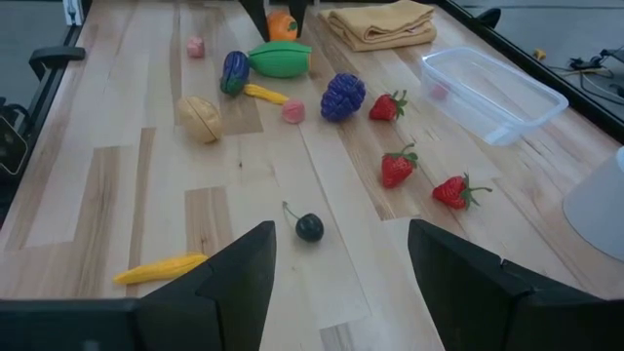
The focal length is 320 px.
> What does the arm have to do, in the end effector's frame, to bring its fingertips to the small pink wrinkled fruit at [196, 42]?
181 mm to the left, 79 mm up, 403 mm forward.
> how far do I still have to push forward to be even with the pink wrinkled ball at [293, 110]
About 291 mm.
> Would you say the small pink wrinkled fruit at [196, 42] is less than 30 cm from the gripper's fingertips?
No.
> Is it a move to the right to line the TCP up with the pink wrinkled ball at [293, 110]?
No.
